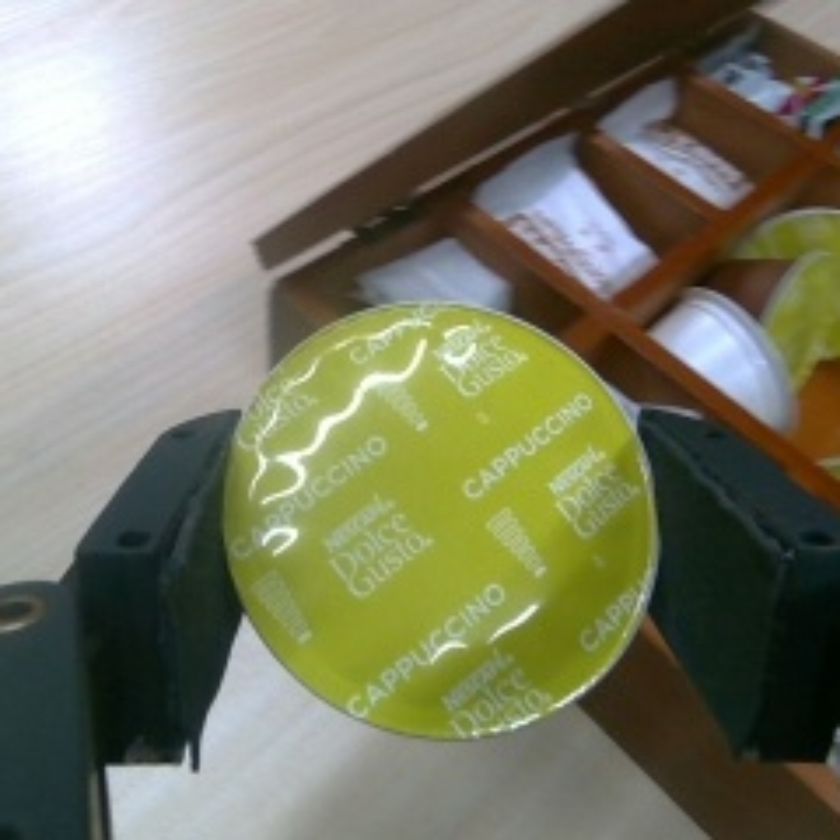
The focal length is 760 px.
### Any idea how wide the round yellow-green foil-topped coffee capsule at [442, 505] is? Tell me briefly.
About 4.6 cm.

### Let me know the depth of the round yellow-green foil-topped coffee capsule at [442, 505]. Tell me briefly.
8.1 cm from the camera.

